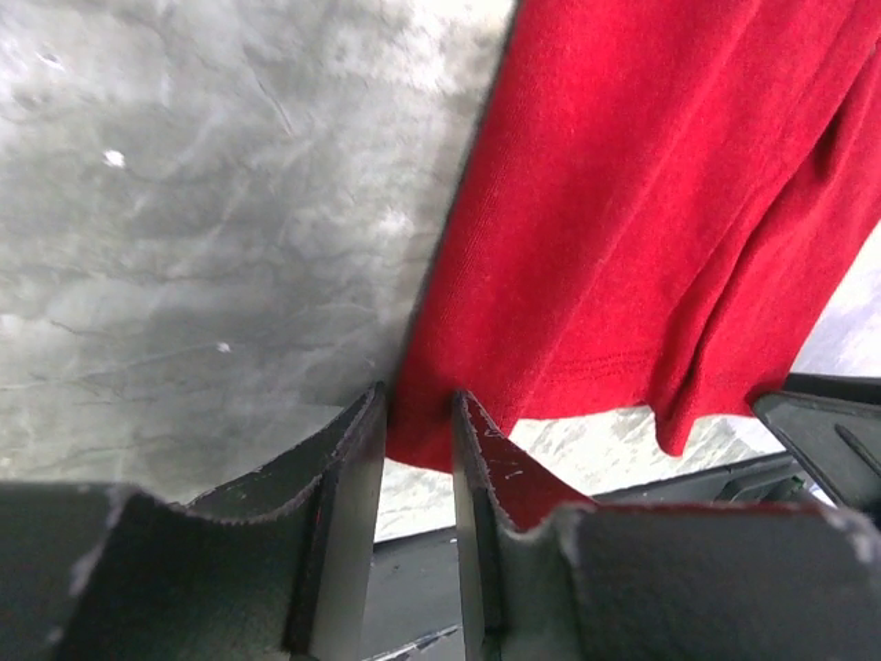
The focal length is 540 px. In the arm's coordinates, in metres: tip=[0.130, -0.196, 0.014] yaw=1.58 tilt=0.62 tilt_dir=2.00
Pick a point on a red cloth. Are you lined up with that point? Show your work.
Red cloth: pixel (665, 210)
Spot straight below the gripper: (414, 394)
Gap right in the picture ~ 0.092 m
Gap up in the picture ~ 0.034 m
Picture right, in the arm's axes = (cos(yaw), sin(yaw)) = (cos(1.58), sin(1.58)) = (-0.009, 1.000)
Picture up, in the arm's axes = (-sin(yaw), cos(yaw)) = (-1.000, -0.009)
Move = gap right * picture right + gap up * picture up = 0.092 * (-0.009, 1.000) + 0.034 * (-1.000, -0.009) = (-0.035, 0.092) m
Goal = tip + move = (0.130, -0.196) + (-0.035, 0.092) = (0.095, -0.104) m
Distance to move = sqrt((-0.035)**2 + 0.092**2) = 0.098 m
Lined up (within 0.02 m)? 0.098 >= 0.02, so no
